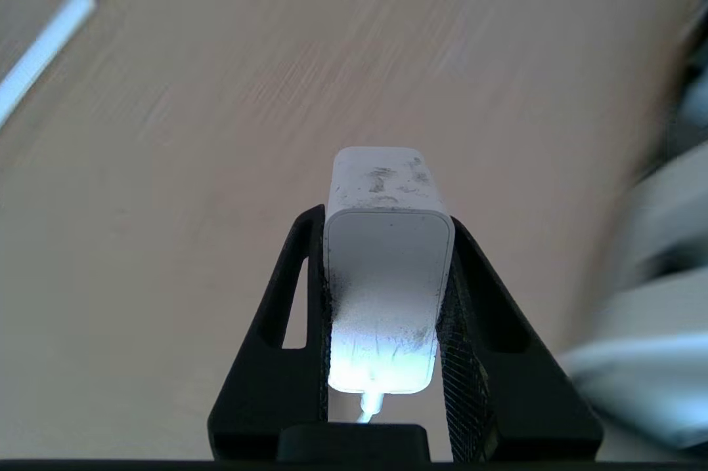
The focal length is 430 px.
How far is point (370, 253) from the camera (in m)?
0.096
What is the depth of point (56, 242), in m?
0.293
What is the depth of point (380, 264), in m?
0.097
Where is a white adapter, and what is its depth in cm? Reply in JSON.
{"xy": [389, 229], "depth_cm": 9.3}
